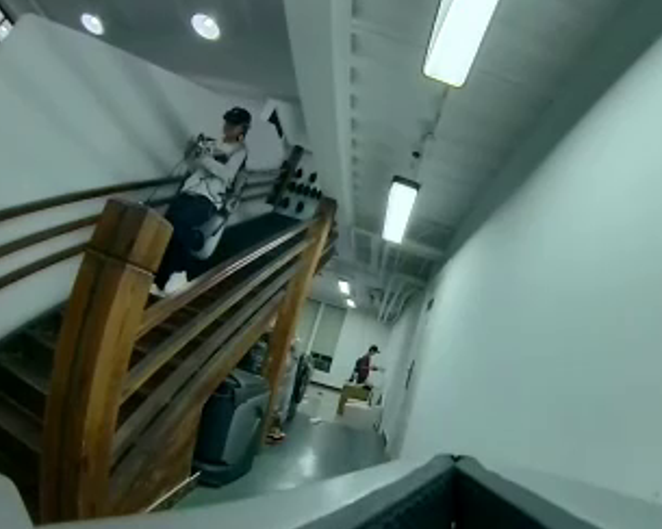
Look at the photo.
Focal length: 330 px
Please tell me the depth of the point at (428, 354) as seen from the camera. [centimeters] ~262.2 cm.
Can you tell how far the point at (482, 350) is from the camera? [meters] ~1.349 m.
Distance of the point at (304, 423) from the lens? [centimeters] ~360.3 cm.
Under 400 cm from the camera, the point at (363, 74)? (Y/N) Y.
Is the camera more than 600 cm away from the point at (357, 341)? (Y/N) N.
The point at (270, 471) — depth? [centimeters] ~231.4 cm.
